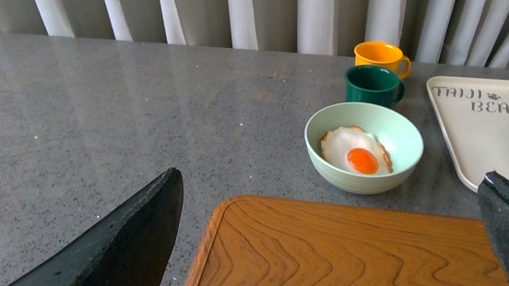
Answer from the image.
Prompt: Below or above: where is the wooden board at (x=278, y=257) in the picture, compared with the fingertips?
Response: below

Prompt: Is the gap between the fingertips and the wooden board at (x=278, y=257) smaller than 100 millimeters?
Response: no

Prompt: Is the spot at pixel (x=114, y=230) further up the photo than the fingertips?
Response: no

